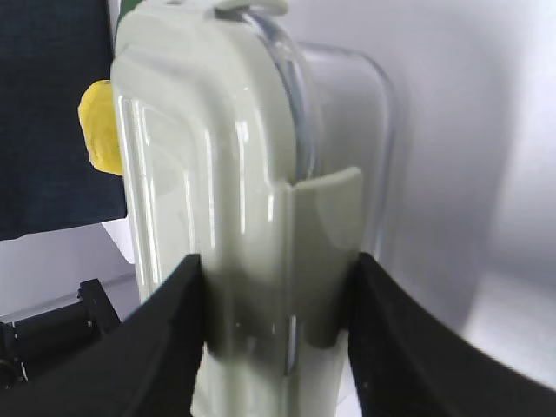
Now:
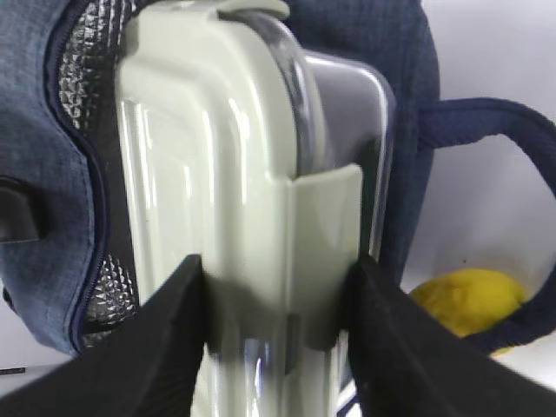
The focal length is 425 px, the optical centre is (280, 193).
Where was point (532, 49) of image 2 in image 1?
out of view
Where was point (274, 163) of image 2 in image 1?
moved
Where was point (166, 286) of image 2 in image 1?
on the gripper
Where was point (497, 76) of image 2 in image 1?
out of view
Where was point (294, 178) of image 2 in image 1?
moved
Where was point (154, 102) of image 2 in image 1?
moved
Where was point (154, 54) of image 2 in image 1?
moved
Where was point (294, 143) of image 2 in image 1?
moved
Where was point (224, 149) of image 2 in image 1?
moved
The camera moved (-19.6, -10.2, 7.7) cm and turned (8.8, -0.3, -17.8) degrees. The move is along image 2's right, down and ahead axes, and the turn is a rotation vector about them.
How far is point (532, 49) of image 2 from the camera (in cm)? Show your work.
In image 1: out of view, so can't triangulate
Depth by eye ≈ 23.9 cm
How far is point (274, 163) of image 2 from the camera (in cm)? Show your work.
In image 1: it moved, so can't triangulate
Depth by eye ≈ 8.3 cm
